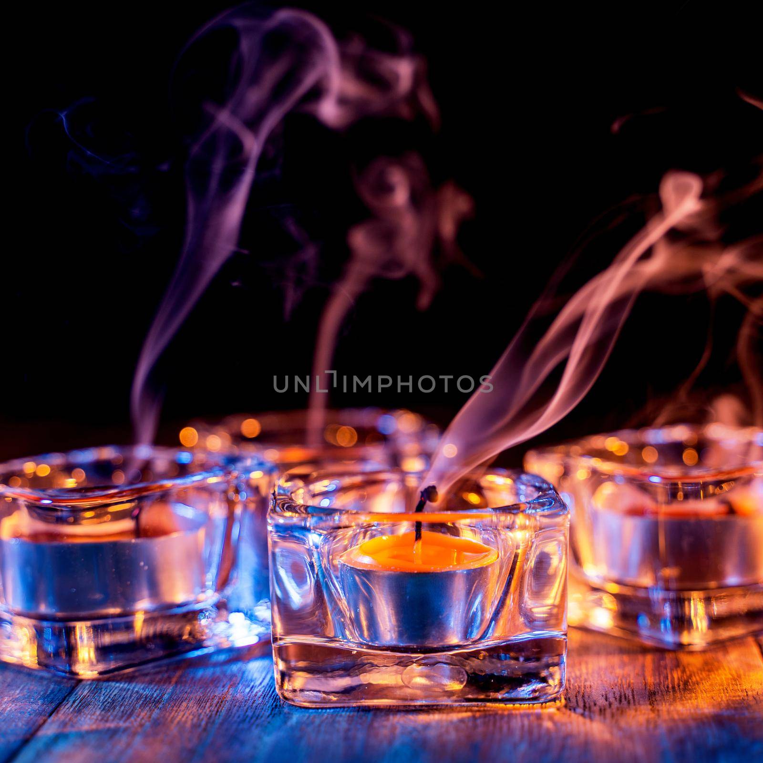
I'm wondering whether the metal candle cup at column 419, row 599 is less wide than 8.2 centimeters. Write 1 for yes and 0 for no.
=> 1
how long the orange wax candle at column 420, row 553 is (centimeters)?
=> 4 centimeters
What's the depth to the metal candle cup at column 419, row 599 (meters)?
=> 0.31 meters
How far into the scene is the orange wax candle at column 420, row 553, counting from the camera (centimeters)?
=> 31 centimeters
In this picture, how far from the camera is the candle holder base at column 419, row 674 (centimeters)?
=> 31 centimeters
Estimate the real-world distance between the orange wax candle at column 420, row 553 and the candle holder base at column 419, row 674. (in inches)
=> 1 inch
